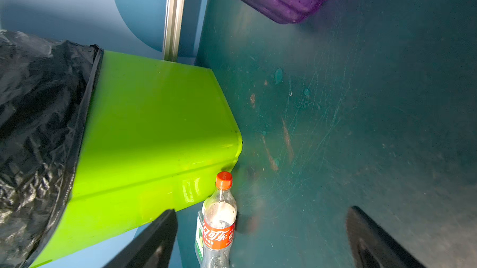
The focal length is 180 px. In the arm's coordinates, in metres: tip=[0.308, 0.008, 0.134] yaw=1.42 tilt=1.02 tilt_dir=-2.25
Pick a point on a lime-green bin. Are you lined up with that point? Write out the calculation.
Lime-green bin: pixel (163, 137)
Going straight down, the gripper lands at: (361, 170)
Offset right in the image ≈ -0.211 m
Offset up in the image ≈ 0.017 m
Image right, in the arm's axes = (cos(yaw), sin(yaw)) = (cos(1.42), sin(1.42)) = (0.150, 0.989)
Image up, in the arm's axes = (-sin(yaw), cos(yaw)) = (-0.989, 0.150)
Move = offset right × image right + offset up × image up = -0.211 × (0.150, 0.989) + 0.017 × (-0.989, 0.150) = (-0.048, -0.206) m
Goal = tip + move = (0.308, 0.008) + (-0.048, -0.206) = (0.260, -0.198) m
Length of the move = √((-0.048)² + (-0.206)²) = 0.212 m
Lined up (within 0.02 m)? 0.212 ≥ 0.02, so no
